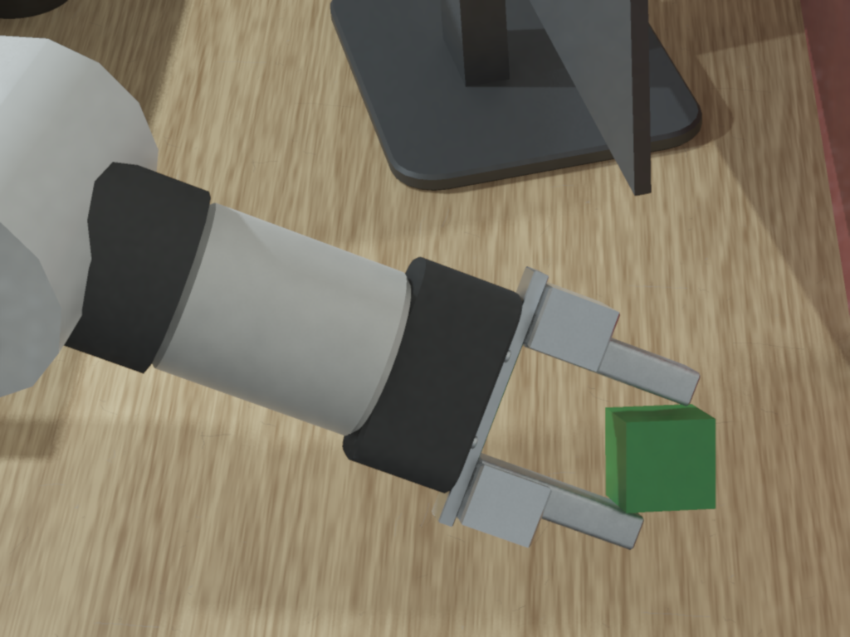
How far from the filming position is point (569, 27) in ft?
3.828

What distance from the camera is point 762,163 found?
49.84 inches

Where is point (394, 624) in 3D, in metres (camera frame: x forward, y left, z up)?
(1.009, 0.013, -0.127)

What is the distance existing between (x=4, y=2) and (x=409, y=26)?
0.811 ft

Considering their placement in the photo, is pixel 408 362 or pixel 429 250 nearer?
pixel 408 362

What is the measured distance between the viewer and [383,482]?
3.551ft

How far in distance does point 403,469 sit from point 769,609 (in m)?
0.199

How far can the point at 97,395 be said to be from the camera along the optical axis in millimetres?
1148

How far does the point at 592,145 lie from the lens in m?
1.273

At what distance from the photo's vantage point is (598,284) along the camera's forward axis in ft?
3.907

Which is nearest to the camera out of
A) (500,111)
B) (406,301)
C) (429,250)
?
(406,301)

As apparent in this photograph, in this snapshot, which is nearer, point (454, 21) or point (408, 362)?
point (408, 362)

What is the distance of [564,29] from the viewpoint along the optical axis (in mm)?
1178

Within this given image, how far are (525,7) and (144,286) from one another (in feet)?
1.953

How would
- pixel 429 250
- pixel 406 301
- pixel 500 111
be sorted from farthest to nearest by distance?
1. pixel 500 111
2. pixel 429 250
3. pixel 406 301

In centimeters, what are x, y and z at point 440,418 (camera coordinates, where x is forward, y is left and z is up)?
(88.5, -0.6, -3.6)

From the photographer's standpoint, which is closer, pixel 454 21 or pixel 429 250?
pixel 429 250

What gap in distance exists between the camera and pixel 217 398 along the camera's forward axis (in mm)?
1139

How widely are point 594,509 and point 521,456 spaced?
18.8 centimetres

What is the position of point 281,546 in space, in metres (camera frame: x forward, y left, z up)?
(1.053, 0.062, -0.099)

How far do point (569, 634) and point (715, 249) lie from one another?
0.280m

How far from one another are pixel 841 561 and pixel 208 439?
0.294 m

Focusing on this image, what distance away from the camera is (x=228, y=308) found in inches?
33.56
